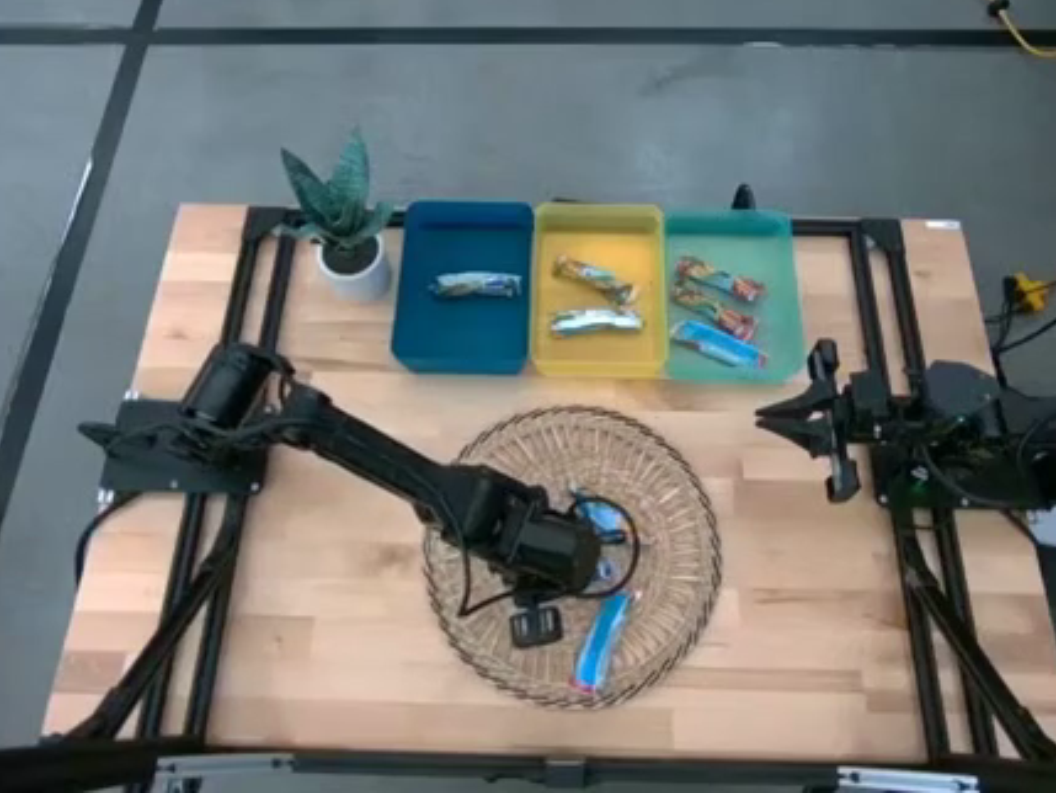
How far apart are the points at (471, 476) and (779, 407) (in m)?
0.36
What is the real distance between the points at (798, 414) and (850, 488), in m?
0.11
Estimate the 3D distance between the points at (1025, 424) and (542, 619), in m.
0.57
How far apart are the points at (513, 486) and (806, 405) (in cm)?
34.9
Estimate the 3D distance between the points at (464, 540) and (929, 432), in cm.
51.8
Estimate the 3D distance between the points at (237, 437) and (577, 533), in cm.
32.3
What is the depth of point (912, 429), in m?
0.86
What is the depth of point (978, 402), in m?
0.79
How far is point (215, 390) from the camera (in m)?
0.69
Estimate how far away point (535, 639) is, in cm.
82.8
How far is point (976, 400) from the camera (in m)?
0.79
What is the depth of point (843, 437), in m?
0.86
